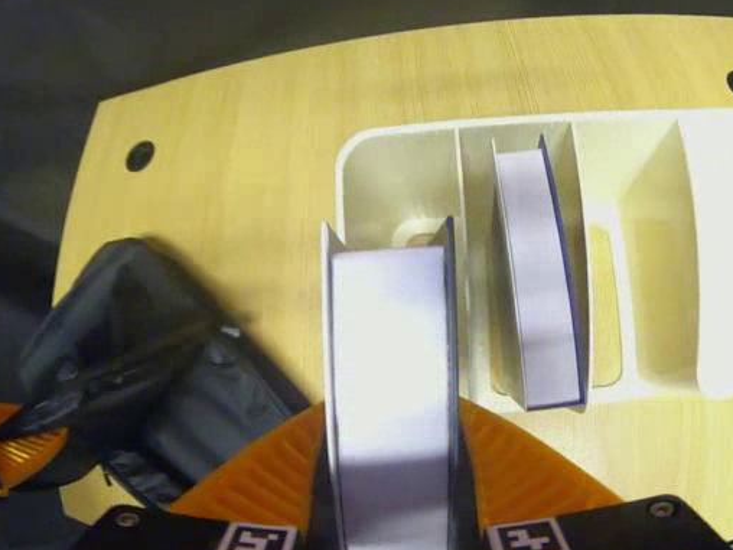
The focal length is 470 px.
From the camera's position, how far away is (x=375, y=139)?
0.309 metres

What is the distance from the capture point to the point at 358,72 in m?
0.549

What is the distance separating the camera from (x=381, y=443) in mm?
120

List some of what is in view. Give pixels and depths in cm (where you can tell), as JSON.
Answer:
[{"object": "white book", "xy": [390, 438], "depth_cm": 12.1}, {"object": "bag", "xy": [147, 365]}]

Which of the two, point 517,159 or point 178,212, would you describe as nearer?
point 517,159

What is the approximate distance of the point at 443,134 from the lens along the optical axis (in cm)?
30.4

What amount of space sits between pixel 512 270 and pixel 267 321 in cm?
34.0

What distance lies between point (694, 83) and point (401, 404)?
0.589 meters

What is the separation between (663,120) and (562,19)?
1.150ft

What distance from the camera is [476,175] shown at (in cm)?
34.1

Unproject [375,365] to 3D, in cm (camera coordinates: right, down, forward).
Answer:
(0.2, 2.9, 12.6)

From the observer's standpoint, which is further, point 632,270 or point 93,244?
point 93,244

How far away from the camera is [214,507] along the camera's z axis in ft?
0.285

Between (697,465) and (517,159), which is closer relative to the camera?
(517,159)

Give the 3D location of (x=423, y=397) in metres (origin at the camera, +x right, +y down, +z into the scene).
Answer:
(0.015, 0.038, 0.123)

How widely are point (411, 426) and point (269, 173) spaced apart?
0.482 m

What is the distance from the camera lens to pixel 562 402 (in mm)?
199

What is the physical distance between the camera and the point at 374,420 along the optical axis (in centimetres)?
12.2
